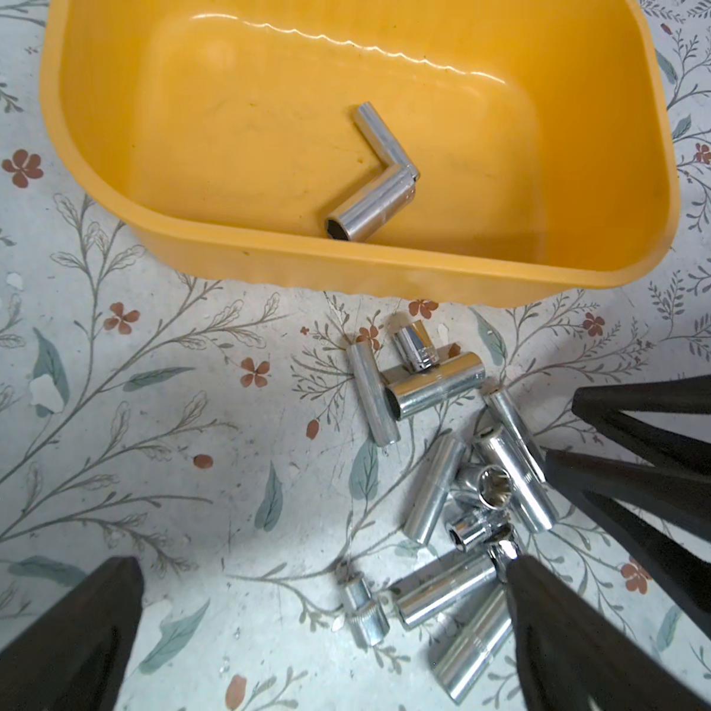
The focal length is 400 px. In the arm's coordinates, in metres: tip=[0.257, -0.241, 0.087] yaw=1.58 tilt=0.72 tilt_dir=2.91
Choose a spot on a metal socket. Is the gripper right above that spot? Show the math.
Metal socket: pixel (424, 516)
Where the gripper would land: (296, 521)
Offset right in the image ≈ 0.057 m
Offset up in the image ≈ -0.001 m
Image right, in the arm's axes = (cos(yaw), sin(yaw)) = (cos(1.58), sin(1.58)) = (-0.009, 1.000)
Image up, in the arm's axes = (-sin(yaw), cos(yaw)) = (-1.000, -0.009)
Move = offset right * image right + offset up * image up = 0.057 * (-0.009, 1.000) + (-0.001) * (-1.000, -0.009) = (0.000, 0.057) m
Goal = tip + move = (0.257, -0.241) + (0.000, 0.057) = (0.257, -0.184) m
Length of the move = sqrt(0.000^2 + 0.057^2) = 0.057 m
Lined up (within 0.02 m)? 0.057 >= 0.02, so no
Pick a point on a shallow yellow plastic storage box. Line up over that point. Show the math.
Shallow yellow plastic storage box: pixel (202, 97)
Where the gripper would land: (296, 521)
Offset right in the image ≈ -0.050 m
Offset up in the image ≈ 0.188 m
Image right, in the arm's axes = (cos(yaw), sin(yaw)) = (cos(1.58), sin(1.58)) = (-0.009, 1.000)
Image up, in the arm's axes = (-sin(yaw), cos(yaw)) = (-1.000, -0.009)
Move = offset right * image right + offset up * image up = -0.050 * (-0.009, 1.000) + 0.188 * (-1.000, -0.009) = (-0.188, -0.052) m
Goal = tip + move = (0.257, -0.241) + (-0.188, -0.052) = (0.069, -0.293) m
Length of the move = sqrt((-0.188)^2 + (-0.052)^2) = 0.195 m
Lined up before moving (within 0.02 m)? 0.195 >= 0.02, so no
